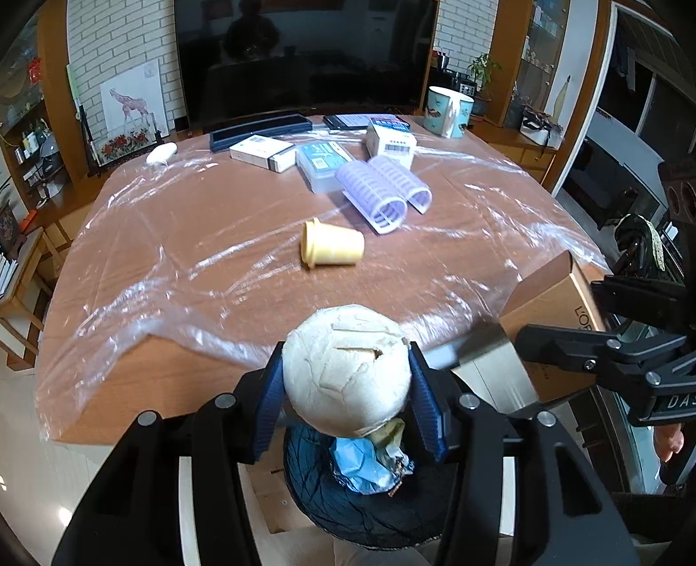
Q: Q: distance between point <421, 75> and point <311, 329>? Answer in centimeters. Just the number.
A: 159.6
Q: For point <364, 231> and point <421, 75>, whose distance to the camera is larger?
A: point <421, 75>
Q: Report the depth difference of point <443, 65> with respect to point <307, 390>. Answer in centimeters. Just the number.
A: 116.2
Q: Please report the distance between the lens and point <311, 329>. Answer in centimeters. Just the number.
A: 9.8
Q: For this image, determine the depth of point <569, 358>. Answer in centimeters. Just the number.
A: 8.6
